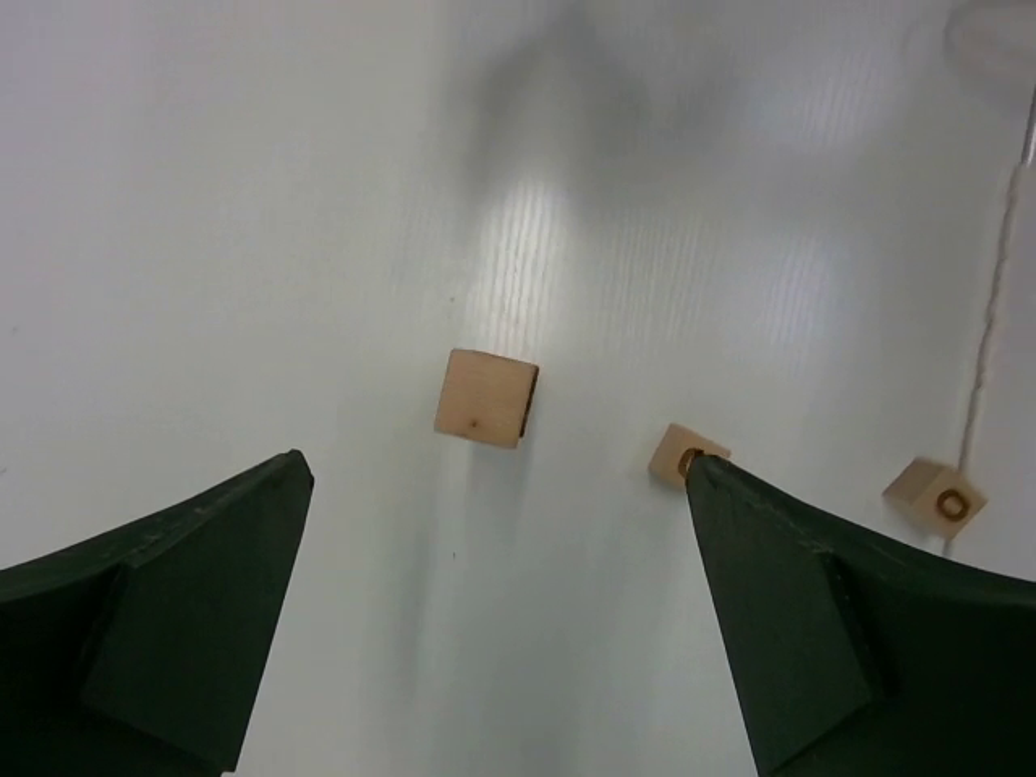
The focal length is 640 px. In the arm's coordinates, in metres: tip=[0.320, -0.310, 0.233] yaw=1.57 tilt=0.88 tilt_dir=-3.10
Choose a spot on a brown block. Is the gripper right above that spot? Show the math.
Brown block: pixel (677, 445)
Where the gripper would land: (513, 445)
Gap right in the image ≈ 0.080 m
Gap up in the image ≈ -0.011 m
Image right, in the arm's axes = (cos(yaw), sin(yaw)) = (cos(1.57), sin(1.57)) = (0.001, 1.000)
Image up, in the arm's axes = (-sin(yaw), cos(yaw)) = (-1.000, 0.001)
Move = gap right × image right + gap up × image up = 0.080 × (0.001, 1.000) + (-0.011) × (-1.000, 0.001) = (0.011, 0.080) m
Target = tip + move = (0.320, -0.310) + (0.011, 0.080) = (0.331, -0.230) m
Distance to move = √(0.011² + 0.080²) = 0.081 m
Lined up (within 0.02 m)? 0.081 ≥ 0.02, so no
